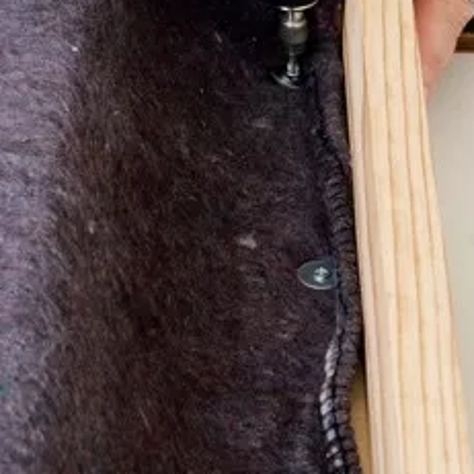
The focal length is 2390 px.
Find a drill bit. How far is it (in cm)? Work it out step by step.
Pixel: (292, 44)
Edge pixels: (290, 85), (296, 9)
Size in pixels = √((296 − 290)² + (85 − 9)²) = 76 px
Real size ≈ 3.0 cm
Depth = focal length × real size ÷ size in pixels = 2390 × 3.0 ÷ 76 = 94.3 cm
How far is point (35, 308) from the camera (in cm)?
75.1
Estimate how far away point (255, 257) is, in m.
0.873
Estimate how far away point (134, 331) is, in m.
0.808
